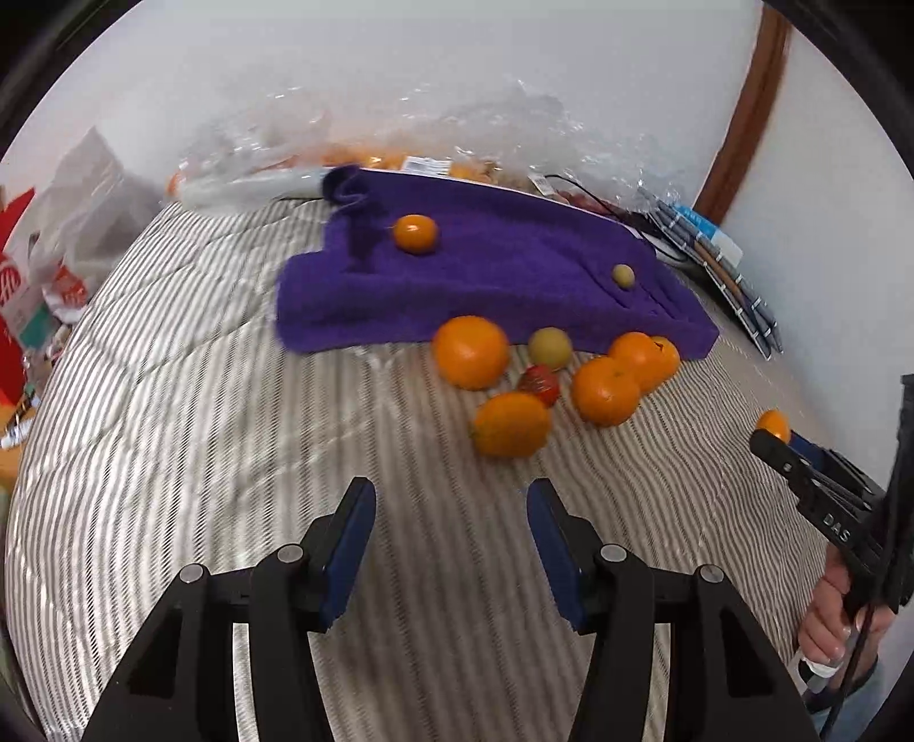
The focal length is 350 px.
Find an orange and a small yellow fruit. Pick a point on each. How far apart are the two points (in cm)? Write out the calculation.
Orange: at (468, 346), depth ≈ 17.2 cm
Small yellow fruit: at (550, 346), depth ≈ 20.1 cm
Offset in the image plane ≈ 5.0 cm
Depth offset = 20.1 - 17.2 = 2.9 cm
Total distance = √(offset in the image plane² + depth offset²) = √(5.0² + 2.9²) = 5.8 cm
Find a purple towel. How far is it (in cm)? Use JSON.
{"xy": [521, 261], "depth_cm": 29.1}
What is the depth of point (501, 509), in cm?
14.9
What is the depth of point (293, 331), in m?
0.17
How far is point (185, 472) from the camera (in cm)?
12.2
